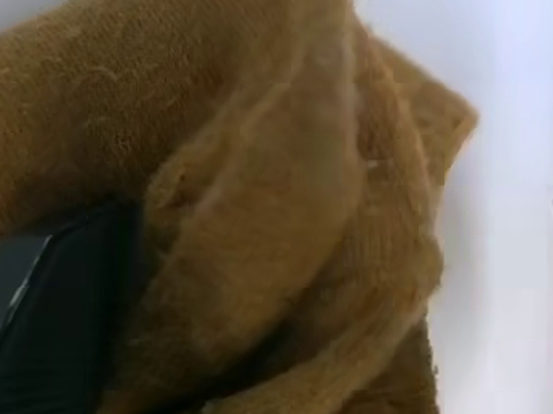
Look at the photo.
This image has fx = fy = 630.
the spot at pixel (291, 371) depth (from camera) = 0.08 metres
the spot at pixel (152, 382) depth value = 0.08 metres
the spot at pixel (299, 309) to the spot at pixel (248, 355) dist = 0.01 metres
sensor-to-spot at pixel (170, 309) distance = 0.08 metres
